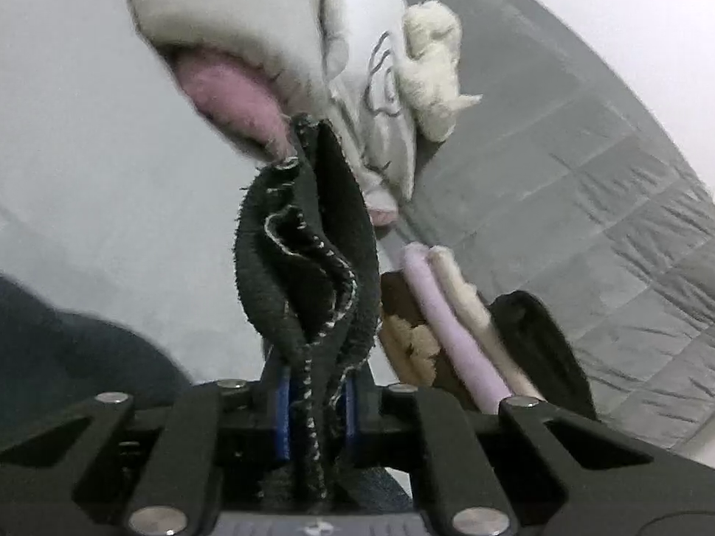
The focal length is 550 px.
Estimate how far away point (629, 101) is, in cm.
107.2
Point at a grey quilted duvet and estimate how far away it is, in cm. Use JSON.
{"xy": [560, 192], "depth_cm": 103.4}
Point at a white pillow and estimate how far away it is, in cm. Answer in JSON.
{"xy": [363, 6], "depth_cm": 84.5}
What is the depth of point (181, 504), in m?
0.062
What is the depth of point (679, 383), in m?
0.797
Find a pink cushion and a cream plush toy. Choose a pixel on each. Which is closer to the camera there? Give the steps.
Pink cushion: at (232, 92), depth ≈ 70.5 cm
Cream plush toy: at (429, 79), depth ≈ 96.8 cm
Compare the depths: 70.5 < 96.8
Closer to the camera: pink cushion
